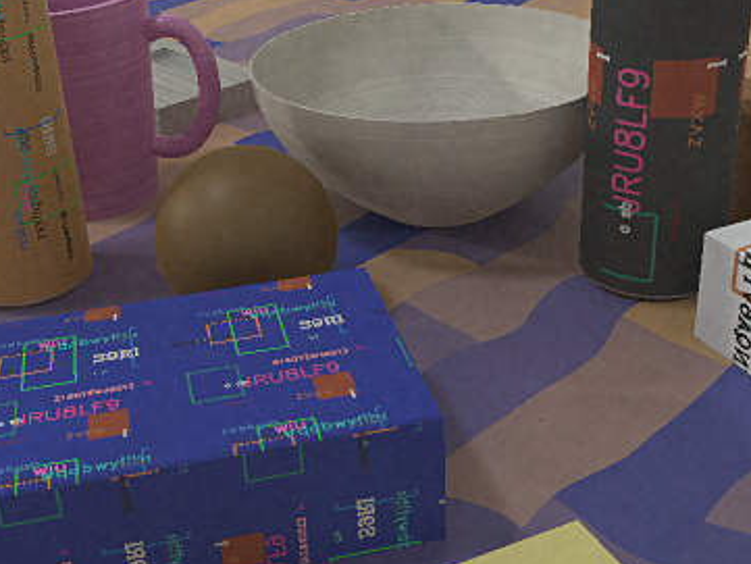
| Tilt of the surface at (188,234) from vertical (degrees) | 25 |
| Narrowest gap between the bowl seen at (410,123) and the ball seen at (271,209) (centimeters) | 1.6 |
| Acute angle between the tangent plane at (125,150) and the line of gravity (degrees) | 4 |
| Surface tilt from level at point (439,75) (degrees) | 54 |
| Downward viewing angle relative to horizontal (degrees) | 29 |
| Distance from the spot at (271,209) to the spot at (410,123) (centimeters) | 6.5 |
